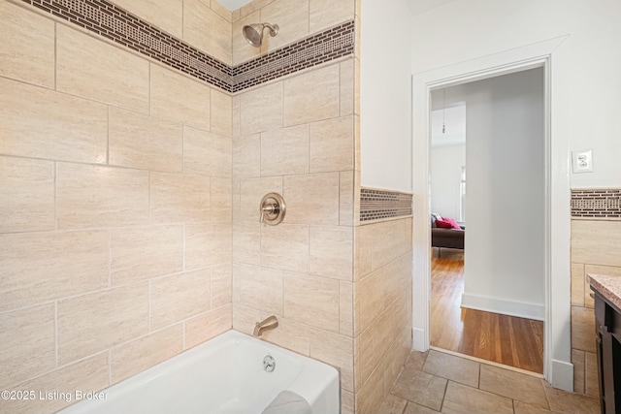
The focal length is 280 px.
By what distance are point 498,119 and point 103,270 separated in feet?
11.2

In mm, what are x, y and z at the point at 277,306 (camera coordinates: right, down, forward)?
(-177, 543, 1532)

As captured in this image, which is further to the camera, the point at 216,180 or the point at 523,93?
the point at 523,93

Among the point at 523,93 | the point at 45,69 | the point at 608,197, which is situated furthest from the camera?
the point at 523,93

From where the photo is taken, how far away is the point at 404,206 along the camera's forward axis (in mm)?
1957

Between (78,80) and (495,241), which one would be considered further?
(495,241)

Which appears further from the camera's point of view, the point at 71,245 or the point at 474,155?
the point at 474,155

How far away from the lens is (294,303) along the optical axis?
1465 millimetres

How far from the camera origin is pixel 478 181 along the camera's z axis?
9.92 feet

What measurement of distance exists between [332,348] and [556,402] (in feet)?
4.48

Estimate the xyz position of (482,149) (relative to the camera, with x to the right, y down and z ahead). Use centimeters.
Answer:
(182, -60, 297)

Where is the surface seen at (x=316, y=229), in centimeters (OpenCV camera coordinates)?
(3, 11, 138)

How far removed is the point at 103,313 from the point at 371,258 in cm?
121

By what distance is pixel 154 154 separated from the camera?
4.39 feet

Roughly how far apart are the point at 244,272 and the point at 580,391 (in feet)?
6.87

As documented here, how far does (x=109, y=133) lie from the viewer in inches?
46.4

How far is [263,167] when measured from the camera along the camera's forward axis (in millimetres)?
1578

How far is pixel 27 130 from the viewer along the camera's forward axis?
0.98 m

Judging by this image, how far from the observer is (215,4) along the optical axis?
1639mm

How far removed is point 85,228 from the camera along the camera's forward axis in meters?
1.12

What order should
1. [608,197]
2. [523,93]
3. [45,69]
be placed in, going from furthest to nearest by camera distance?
[523,93], [608,197], [45,69]

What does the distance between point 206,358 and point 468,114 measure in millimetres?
3274

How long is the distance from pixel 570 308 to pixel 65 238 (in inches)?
102
